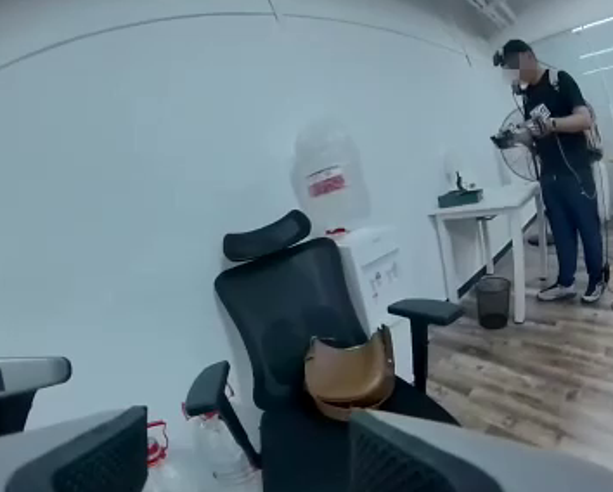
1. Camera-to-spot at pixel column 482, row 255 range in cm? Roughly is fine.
227
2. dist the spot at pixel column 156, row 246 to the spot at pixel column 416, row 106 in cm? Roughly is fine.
197
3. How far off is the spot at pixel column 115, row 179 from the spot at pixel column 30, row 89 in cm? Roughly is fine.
59
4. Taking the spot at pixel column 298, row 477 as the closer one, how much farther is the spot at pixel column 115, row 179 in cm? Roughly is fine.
36
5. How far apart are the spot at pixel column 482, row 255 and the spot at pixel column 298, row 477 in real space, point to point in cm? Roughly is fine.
243
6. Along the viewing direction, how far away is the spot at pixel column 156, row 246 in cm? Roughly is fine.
93
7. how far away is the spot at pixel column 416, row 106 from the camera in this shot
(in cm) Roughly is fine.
186
